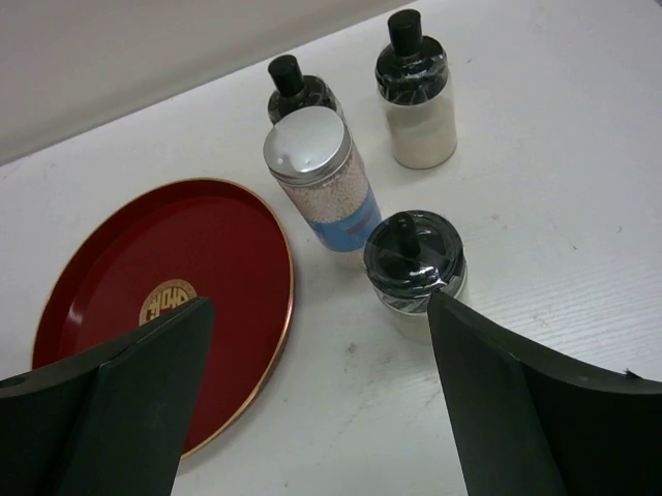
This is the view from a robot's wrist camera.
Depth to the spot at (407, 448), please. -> 30.1 centimeters.
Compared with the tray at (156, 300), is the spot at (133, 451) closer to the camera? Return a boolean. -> True
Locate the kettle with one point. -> I don't see any kettle in this image.
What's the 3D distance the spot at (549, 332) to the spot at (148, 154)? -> 52.1 centimeters.
